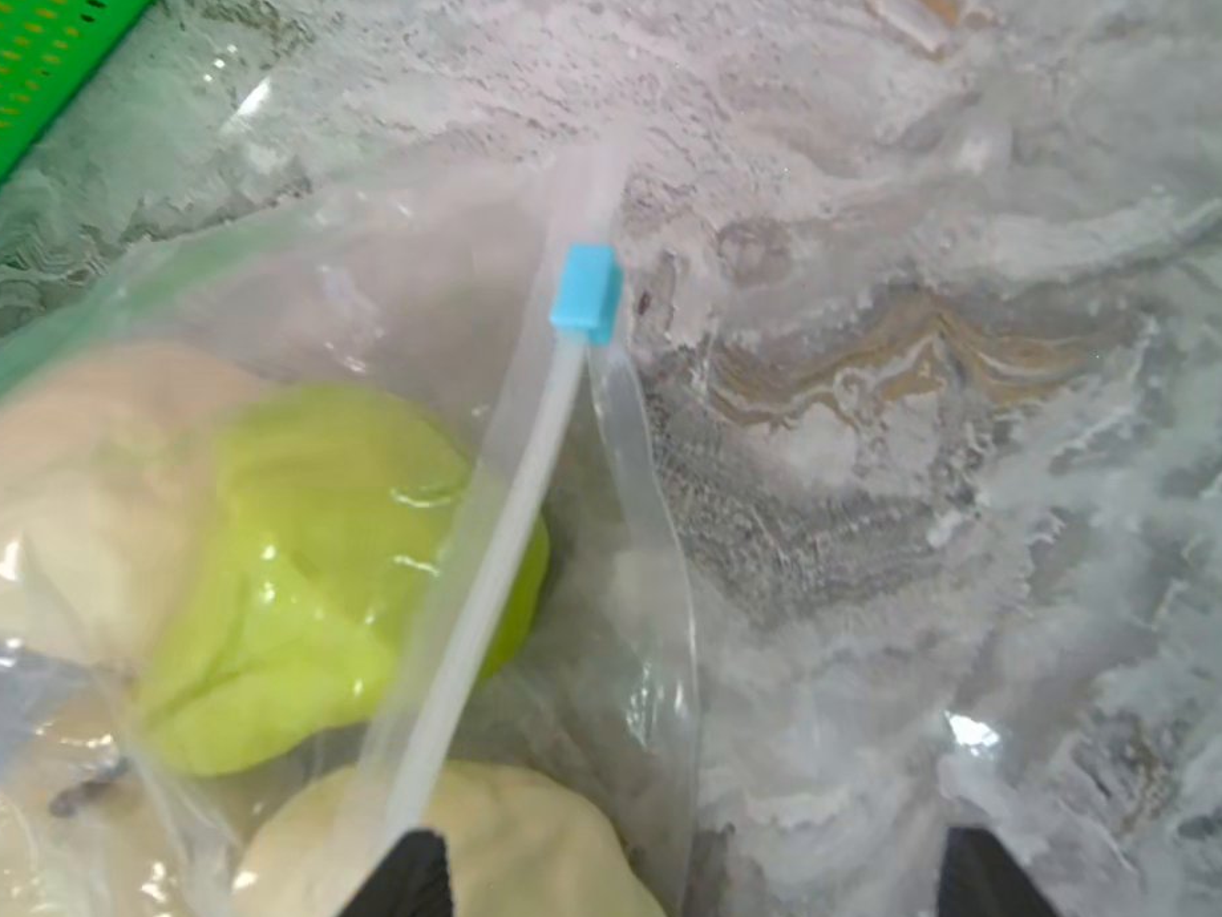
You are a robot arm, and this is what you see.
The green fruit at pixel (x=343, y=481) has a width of 1.7 in.
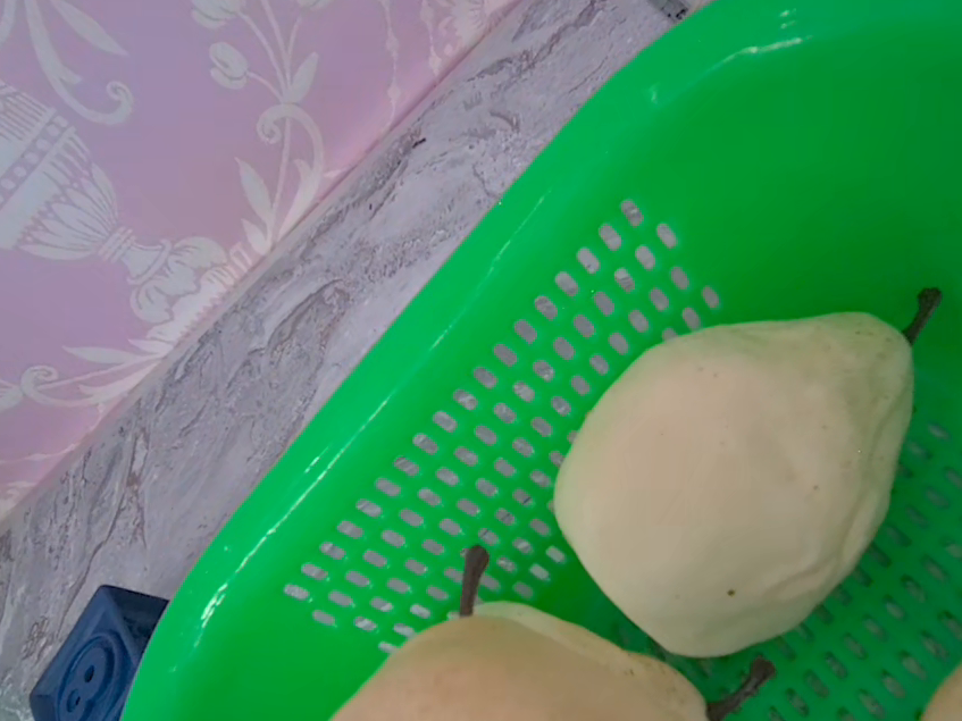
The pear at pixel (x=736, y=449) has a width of 2.9 in.
